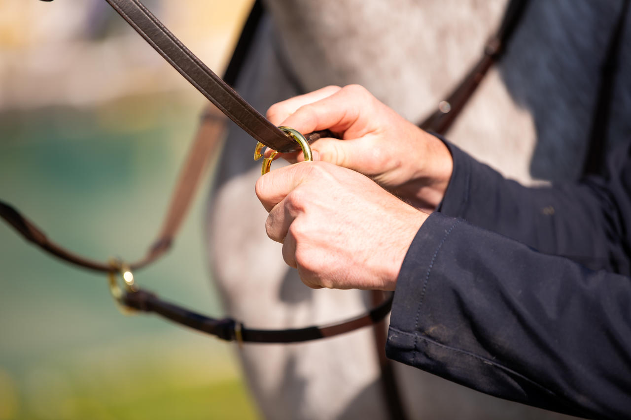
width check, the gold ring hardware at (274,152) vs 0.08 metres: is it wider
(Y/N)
N.
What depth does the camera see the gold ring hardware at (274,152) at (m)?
0.561 metres.
